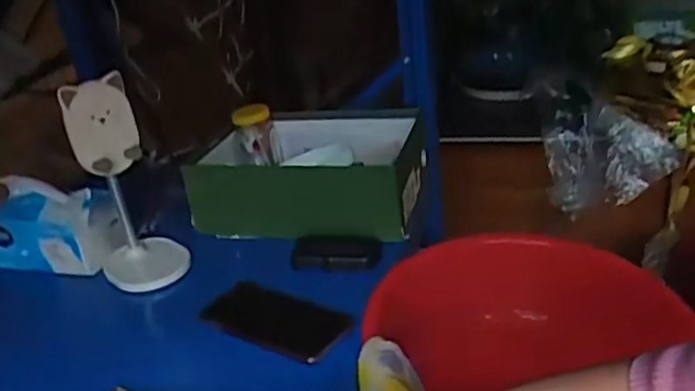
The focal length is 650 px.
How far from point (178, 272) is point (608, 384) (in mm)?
592

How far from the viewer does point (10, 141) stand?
1.198m

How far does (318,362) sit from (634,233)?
1.224m

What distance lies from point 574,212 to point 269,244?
850 mm

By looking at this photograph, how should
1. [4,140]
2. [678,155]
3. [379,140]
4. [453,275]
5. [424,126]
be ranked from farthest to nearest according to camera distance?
[678,155], [4,140], [379,140], [424,126], [453,275]

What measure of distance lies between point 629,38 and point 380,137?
857 millimetres

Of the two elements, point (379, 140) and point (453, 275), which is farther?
point (379, 140)

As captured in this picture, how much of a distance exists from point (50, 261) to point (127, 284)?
0.434 ft

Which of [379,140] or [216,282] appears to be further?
[379,140]

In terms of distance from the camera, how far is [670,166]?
1.350 m

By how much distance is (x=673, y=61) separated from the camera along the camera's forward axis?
131.6cm

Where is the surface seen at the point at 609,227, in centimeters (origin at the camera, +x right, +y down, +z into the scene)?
(61.7, 7.5, 153.1)

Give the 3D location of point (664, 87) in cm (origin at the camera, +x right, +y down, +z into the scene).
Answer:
(64.1, -21.8, 131.9)

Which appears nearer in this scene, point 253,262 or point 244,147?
point 253,262

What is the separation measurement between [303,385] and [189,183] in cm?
35.9

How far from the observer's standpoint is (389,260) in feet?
2.563

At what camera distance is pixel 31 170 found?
1.149 meters

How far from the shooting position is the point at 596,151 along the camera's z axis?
1.341m

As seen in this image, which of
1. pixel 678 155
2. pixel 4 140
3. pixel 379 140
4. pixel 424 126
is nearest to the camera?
pixel 424 126

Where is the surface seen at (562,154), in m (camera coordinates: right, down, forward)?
(0.474, -0.089, 1.434)

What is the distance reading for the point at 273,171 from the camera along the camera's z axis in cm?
80.7

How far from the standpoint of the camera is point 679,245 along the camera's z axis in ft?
4.133

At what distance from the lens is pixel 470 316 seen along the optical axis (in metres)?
0.790
